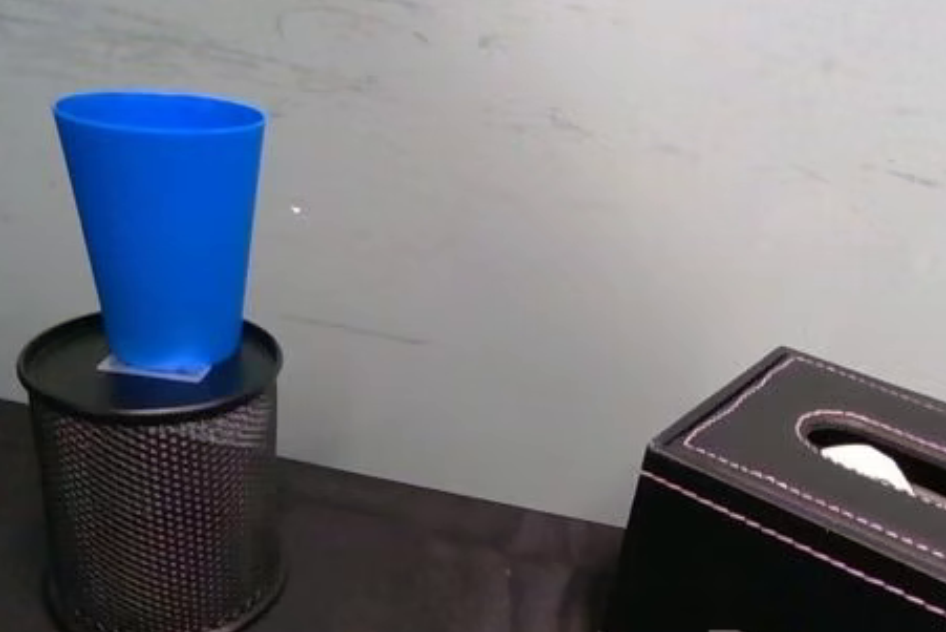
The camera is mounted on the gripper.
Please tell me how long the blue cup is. 9.3 centimetres
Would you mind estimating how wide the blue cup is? 5.0 centimetres
